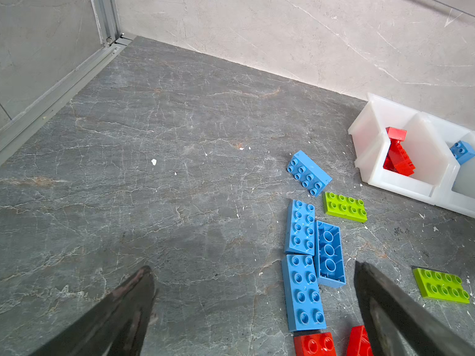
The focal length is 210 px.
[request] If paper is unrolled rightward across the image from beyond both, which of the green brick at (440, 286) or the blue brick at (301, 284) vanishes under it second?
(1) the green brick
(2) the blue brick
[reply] (1)
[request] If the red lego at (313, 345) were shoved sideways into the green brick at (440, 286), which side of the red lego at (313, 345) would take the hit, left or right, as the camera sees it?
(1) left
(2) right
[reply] (2)
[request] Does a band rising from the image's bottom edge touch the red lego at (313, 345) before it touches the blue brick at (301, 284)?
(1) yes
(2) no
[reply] (1)
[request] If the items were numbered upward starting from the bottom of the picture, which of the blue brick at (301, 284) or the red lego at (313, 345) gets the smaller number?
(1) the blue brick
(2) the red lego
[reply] (2)
